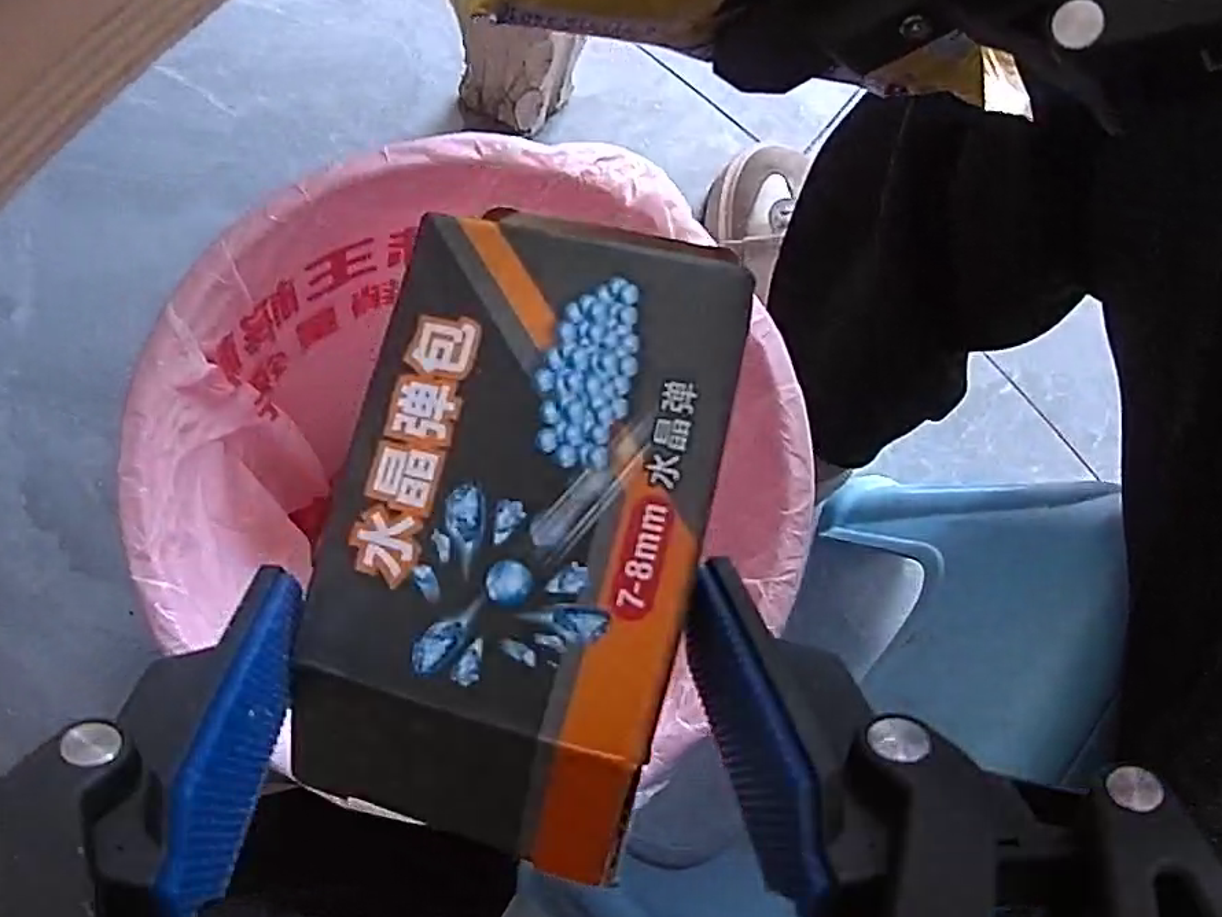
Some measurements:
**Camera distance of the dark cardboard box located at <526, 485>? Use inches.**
~4.3in

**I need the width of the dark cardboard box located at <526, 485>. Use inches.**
~1.9in

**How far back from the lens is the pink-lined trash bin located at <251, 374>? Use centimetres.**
~37.2cm

